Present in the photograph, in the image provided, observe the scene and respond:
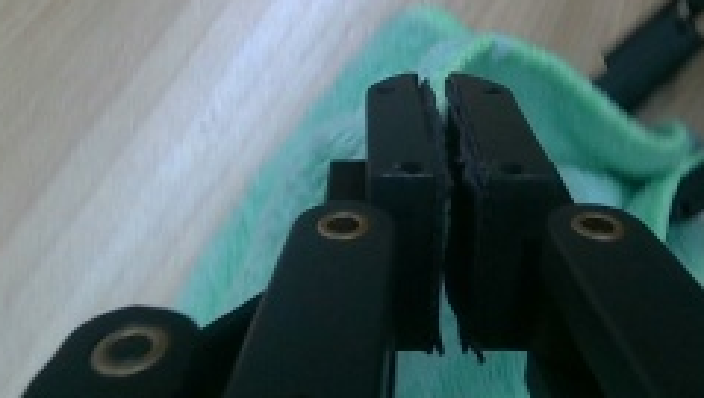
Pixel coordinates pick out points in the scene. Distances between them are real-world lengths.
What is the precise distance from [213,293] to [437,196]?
3.93 inches

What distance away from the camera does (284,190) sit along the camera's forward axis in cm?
17.2

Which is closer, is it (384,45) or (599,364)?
(599,364)

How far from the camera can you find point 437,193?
8.4 cm

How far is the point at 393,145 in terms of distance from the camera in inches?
3.60

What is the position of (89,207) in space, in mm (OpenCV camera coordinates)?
(-68, 2, 172)

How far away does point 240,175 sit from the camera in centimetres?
17.7

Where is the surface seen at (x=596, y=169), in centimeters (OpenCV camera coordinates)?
(6.6, -0.8, 16.8)

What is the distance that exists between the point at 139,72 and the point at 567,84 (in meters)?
0.115

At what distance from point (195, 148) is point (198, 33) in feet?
0.111

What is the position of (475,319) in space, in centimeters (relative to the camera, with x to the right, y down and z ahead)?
(1.7, 1.6, 8.6)

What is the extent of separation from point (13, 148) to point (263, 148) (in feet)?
0.213

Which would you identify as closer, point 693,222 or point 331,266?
point 331,266

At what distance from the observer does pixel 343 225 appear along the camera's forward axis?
80mm

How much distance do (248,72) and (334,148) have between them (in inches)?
1.41

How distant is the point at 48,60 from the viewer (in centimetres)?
17.8

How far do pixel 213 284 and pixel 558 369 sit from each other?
4.35 inches

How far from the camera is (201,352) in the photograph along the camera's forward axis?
0.213ft

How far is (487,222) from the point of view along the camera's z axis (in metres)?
0.081

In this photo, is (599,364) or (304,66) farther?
(304,66)

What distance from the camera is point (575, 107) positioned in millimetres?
158
